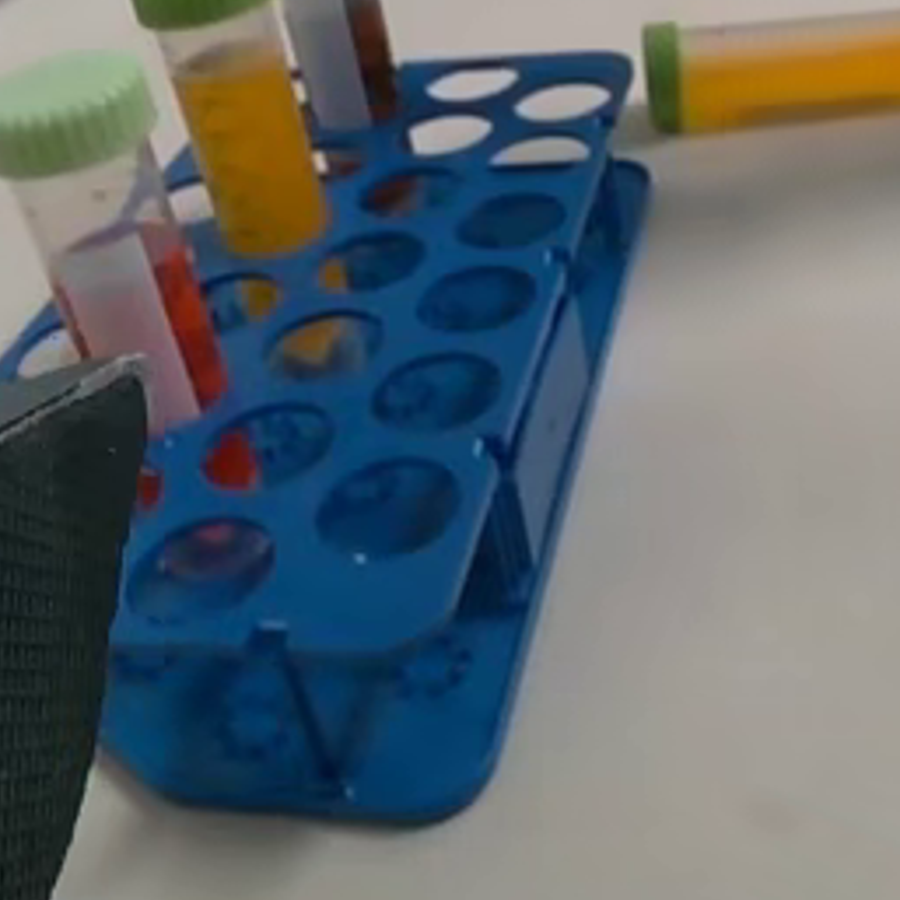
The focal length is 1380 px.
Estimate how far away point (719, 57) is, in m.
0.451
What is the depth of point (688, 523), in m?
0.302
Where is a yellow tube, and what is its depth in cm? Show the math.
Location: (824, 68)
Endpoints: (817, 18), (822, 116)
Size in pixels = sqrt((822 - 817)^2 + (116 - 18)^2) = 98 px
Real size ≈ 3.3 cm
Depth = focal length * real size / size in pixels = 1380 * 3.3 / 98 = 46.5 cm
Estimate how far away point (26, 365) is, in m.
0.324
